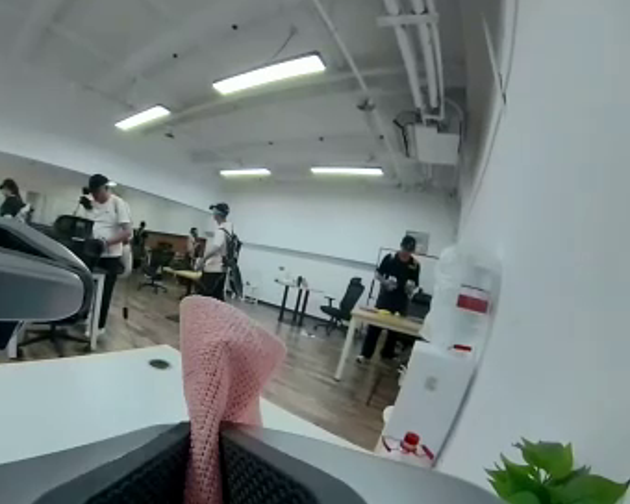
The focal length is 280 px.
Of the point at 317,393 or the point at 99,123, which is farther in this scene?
the point at 99,123

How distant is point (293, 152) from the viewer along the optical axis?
5333 millimetres

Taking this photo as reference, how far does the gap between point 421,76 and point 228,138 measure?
3.50m

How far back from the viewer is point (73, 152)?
350.3 cm

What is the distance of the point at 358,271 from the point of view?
18.653 ft

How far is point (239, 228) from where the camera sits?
248.78 inches

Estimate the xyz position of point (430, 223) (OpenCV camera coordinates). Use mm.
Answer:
(2136, -537, 5413)

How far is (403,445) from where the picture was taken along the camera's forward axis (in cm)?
109.2

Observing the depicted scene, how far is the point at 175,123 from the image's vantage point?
4.38 meters

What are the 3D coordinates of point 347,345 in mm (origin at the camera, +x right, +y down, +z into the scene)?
(376, 983, 3018)

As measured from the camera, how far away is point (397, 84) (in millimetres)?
3268

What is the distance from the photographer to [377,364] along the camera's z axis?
381.1 cm

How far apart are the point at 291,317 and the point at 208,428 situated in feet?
18.01

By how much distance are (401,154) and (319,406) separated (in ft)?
12.70

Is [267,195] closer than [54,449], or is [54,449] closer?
[54,449]

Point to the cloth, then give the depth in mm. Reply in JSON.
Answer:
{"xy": [215, 399], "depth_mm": 93}

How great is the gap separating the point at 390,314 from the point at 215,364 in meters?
3.59

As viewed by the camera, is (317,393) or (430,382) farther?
(317,393)
